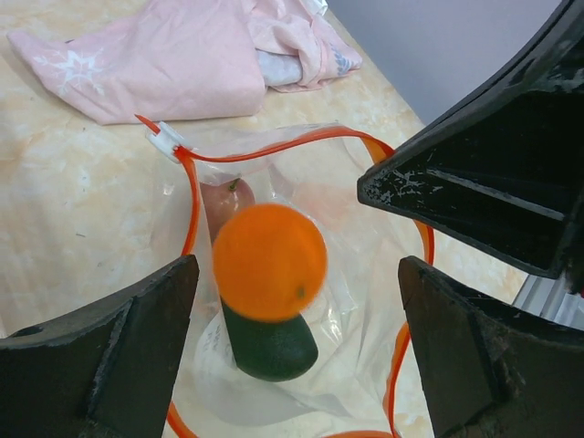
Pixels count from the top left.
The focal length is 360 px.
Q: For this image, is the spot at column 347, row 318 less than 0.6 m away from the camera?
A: yes
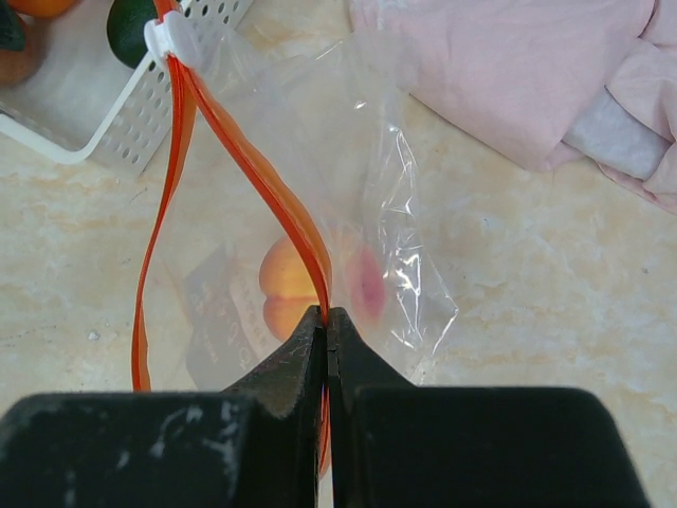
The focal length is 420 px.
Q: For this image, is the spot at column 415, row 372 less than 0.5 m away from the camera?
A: yes
